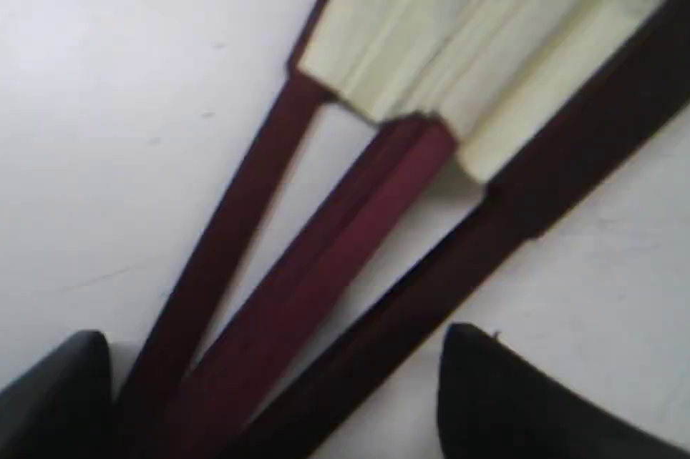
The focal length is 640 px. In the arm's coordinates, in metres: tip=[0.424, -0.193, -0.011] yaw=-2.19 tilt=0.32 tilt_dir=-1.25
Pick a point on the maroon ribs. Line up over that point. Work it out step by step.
Maroon ribs: pixel (315, 272)
Where the gripper would land: (263, 358)
Offset right in the image ≈ 0.011 m
Offset up in the image ≈ 0.018 m
Image right, in the arm's axes = (cos(yaw), sin(yaw)) = (cos(-2.19), sin(-2.19)) = (-0.580, -0.814)
Image up, in the arm's axes = (-sin(yaw), cos(yaw)) = (0.814, -0.580)
Move = offset right × image right + offset up × image up = 0.011 × (-0.580, -0.814) + 0.018 × (0.814, -0.580) = (0.008, -0.019) m
New position = tip + move = (0.424, -0.193) + (0.008, -0.019) = (0.432, -0.212) m
Distance to move = √(0.008² + (-0.019)²) = 0.021 m
Already lined up (within 0.02 m)? 0.021 ≥ 0.02, so no
